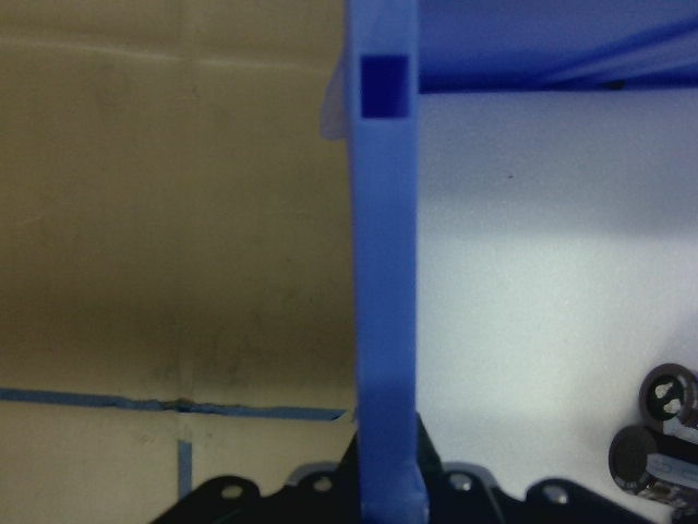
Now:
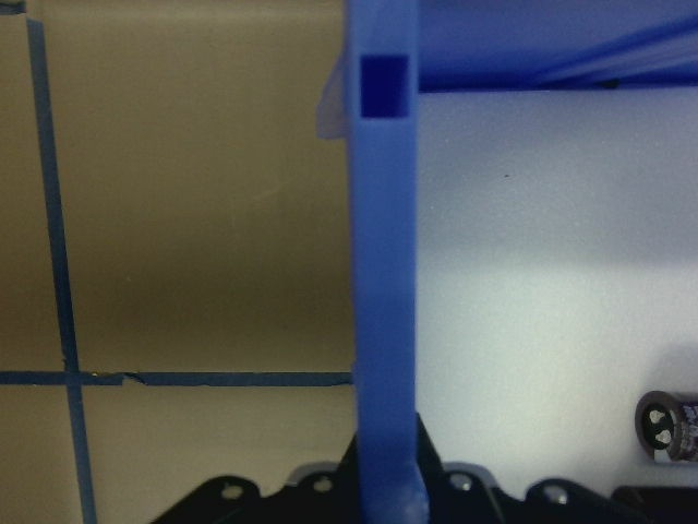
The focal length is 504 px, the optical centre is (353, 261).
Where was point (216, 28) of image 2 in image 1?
out of view
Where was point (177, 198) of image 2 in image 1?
out of view
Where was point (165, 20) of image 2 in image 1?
out of view
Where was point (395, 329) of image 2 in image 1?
moved
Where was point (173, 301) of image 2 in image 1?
out of view
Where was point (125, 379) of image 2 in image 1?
out of view
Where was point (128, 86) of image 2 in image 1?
out of view
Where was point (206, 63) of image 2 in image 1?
out of view
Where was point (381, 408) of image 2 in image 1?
moved
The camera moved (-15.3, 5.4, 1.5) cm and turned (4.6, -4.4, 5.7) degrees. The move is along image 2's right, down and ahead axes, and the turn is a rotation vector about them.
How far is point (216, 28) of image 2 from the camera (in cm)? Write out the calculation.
In image 1: out of view, so can't triangulate
Depth by eye ≈ 30.5 cm
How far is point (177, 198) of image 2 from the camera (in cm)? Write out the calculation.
In image 1: out of view, so can't triangulate
Depth by eye ≈ 32.2 cm
